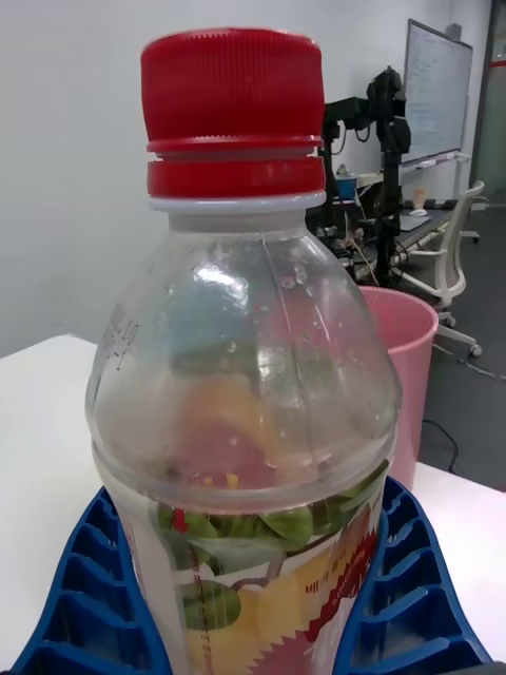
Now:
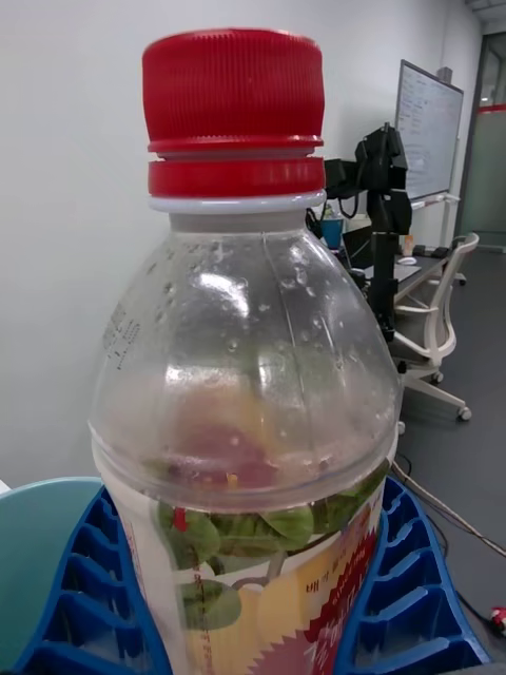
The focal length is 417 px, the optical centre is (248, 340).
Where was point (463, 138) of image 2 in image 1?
[474, 96]
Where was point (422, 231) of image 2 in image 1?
[433, 187]
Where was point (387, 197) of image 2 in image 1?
[391, 123]
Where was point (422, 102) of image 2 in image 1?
[430, 61]
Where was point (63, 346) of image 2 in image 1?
[119, 292]
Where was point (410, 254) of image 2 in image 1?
[421, 207]
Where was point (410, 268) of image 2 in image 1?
[420, 218]
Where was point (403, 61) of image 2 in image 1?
[410, 20]
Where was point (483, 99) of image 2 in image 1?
[496, 55]
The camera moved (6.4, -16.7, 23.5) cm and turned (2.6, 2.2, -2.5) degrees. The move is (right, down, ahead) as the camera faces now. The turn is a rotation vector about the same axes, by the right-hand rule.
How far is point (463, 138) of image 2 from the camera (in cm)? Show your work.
In image 1: (474, 96)
Lens distortion: too large to triangulate
Depth by eye: about 522.9 cm
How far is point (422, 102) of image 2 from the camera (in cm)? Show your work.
In image 1: (430, 61)
Lens distortion: too large to triangulate
Depth by eye: about 304.5 cm
